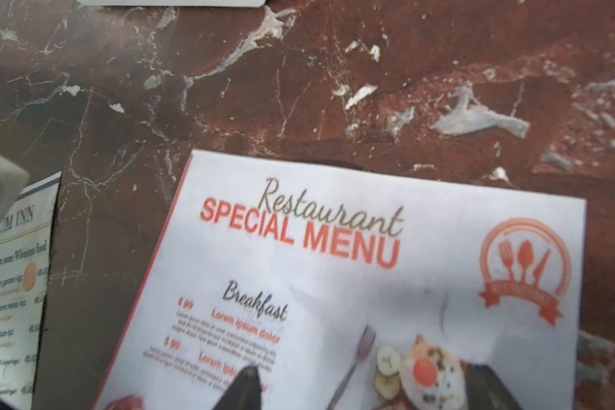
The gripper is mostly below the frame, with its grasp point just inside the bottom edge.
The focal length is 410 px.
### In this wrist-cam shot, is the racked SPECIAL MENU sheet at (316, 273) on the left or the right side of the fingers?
left

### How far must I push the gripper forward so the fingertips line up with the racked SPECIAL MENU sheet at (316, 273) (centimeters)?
4 cm

